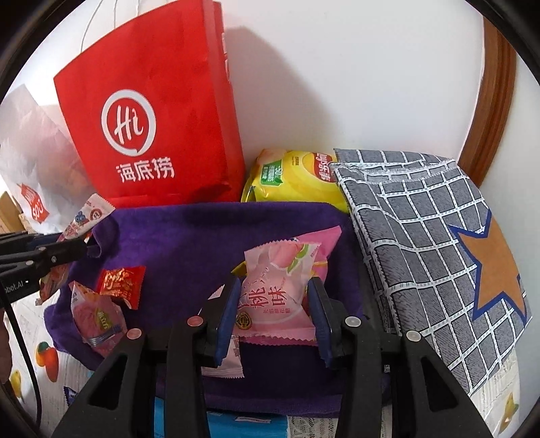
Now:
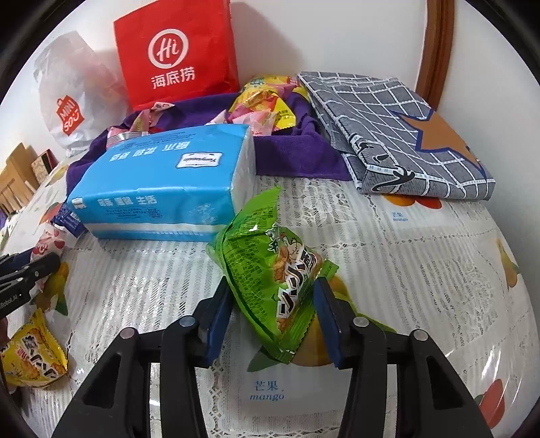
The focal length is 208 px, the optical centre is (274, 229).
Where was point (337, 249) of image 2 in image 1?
out of view
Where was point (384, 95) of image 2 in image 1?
[442, 195]
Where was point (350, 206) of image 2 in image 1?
out of view
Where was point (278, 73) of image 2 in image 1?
[300, 147]
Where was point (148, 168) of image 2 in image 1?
out of view
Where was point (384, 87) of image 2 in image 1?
[441, 180]
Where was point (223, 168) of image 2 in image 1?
out of view
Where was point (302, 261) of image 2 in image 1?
out of view
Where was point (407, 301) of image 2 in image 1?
out of view
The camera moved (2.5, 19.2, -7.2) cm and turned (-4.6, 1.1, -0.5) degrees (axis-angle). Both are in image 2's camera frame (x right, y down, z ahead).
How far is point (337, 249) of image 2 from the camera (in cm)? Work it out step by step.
In image 1: out of view, so can't triangulate
Depth by eye ≈ 14.2 cm
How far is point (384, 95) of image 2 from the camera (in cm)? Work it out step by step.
In image 1: (442, 195)
Lens distortion: too large to triangulate
Depth by eye ≈ 29.4 cm
